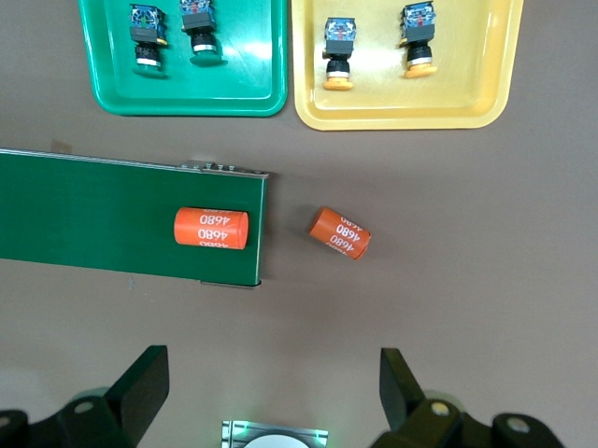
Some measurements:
Question: Relative distance to fingertips: is the green tray at (86, 212) or the orange cylinder at (206, 228) closer?
Answer: orange cylinder

